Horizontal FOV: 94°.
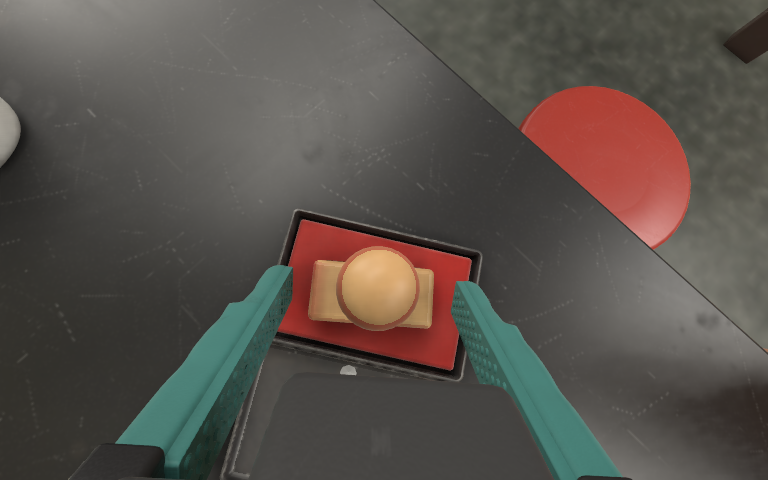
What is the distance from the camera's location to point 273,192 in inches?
8.49

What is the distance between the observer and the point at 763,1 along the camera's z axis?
1.24 meters

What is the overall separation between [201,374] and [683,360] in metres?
0.26

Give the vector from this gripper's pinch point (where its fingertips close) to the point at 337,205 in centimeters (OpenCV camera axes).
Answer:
(-2.4, -4.4, 5.0)

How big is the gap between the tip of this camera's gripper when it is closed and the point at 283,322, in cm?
5.6

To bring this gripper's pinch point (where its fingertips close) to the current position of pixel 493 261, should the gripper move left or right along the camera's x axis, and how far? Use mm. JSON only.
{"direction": "right", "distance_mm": 72}

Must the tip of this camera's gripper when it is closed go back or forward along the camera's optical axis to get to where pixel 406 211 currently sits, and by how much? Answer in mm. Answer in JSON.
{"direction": "forward", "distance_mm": 53}

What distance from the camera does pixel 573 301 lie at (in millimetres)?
216

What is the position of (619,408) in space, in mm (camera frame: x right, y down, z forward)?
(136, 97, 206)

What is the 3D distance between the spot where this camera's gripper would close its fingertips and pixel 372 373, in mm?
59

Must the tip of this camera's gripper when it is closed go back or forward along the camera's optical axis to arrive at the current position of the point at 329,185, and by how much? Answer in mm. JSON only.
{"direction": "forward", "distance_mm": 52}

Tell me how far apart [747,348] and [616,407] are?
0.10m

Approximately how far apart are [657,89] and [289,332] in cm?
142.1

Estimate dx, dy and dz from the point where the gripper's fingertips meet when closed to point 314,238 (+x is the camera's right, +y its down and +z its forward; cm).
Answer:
(-3.4, -2.4, 3.1)

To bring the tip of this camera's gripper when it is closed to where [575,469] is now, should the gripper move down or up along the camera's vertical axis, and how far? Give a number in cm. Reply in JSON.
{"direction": "down", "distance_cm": 2.4}

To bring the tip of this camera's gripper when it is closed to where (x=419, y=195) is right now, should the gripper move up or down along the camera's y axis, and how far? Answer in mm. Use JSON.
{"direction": "up", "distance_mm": 51}

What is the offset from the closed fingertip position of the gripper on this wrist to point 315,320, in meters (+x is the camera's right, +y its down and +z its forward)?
(-0.032, 0.019, 0.022)

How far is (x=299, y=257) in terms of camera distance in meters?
0.20

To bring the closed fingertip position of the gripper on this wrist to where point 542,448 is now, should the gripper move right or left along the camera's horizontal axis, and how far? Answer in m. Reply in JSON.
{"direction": "right", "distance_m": 0.040}

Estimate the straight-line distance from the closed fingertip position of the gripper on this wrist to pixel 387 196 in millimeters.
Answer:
74
